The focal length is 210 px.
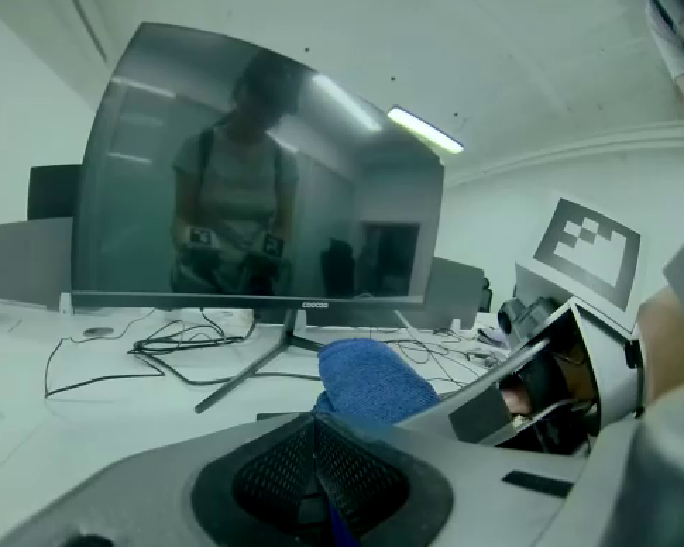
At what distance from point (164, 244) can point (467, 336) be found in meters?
0.87

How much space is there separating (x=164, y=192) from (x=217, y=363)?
0.813 ft

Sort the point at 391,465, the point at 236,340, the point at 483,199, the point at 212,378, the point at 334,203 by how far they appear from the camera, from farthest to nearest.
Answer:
the point at 483,199 > the point at 236,340 > the point at 334,203 > the point at 212,378 > the point at 391,465

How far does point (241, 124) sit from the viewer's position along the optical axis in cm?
21.9

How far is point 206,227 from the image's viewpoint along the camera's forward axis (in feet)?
0.69

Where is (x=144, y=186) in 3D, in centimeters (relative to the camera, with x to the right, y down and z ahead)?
(-19.9, -10.0, 16.2)

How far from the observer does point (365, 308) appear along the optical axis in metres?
0.37

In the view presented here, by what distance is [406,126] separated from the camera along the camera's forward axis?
2.37 meters

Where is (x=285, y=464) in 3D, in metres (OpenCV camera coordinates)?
(-0.020, 0.076, 0.062)

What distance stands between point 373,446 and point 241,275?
0.746 feet

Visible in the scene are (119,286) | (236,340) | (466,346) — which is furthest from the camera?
(466,346)

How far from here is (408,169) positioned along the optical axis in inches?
16.10

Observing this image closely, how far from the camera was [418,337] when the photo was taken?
591 millimetres

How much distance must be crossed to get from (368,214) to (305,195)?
11.9 cm

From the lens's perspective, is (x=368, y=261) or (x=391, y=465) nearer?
(x=391, y=465)

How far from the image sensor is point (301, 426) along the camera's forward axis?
3.00 inches

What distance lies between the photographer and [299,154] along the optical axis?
270 mm

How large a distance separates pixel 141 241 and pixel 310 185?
21.9 centimetres

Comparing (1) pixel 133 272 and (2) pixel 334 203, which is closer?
(1) pixel 133 272

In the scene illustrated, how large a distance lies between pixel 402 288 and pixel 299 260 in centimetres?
23.5

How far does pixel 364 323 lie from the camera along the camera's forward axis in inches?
23.39

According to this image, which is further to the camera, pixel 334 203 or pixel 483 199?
pixel 483 199

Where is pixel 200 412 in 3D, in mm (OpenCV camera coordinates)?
(-141, 139, 157)
